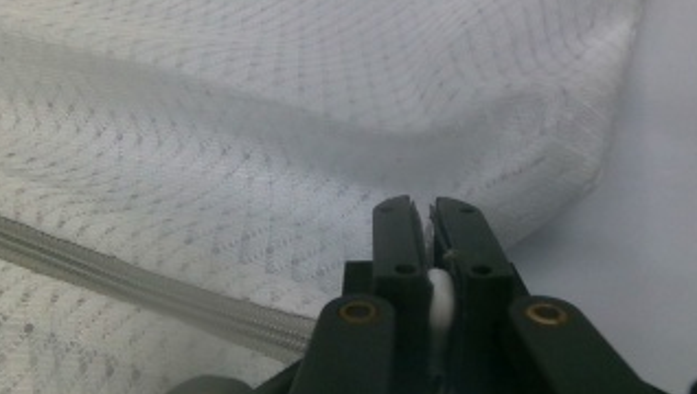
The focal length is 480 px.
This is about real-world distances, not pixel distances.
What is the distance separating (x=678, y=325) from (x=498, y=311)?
74mm

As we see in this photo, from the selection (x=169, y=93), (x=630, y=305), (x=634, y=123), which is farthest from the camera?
(x=169, y=93)

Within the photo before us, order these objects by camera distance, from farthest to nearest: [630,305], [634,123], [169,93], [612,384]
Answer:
[169,93], [634,123], [630,305], [612,384]

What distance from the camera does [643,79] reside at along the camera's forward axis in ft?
0.48

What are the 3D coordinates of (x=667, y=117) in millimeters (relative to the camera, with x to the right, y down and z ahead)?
(100, -25, 142)

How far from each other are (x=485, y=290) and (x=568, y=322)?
0.01 metres

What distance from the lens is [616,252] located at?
12.5 centimetres

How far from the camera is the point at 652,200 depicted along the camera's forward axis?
5.14 inches

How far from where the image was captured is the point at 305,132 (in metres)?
0.17

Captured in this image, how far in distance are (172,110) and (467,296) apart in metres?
0.14

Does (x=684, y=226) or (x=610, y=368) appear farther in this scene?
(x=684, y=226)

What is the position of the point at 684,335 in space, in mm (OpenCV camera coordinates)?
(87, 36, 115)

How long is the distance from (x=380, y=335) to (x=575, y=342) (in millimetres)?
27

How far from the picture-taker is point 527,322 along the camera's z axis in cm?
6.8

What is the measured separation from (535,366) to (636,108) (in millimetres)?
117

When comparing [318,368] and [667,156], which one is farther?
[667,156]

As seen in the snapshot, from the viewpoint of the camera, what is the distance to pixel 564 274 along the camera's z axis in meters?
0.12

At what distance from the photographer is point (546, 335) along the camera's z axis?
0.06 metres

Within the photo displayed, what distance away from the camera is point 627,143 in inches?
5.42

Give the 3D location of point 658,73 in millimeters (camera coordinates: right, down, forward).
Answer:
(101, -40, 149)

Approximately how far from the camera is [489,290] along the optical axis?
0.08m
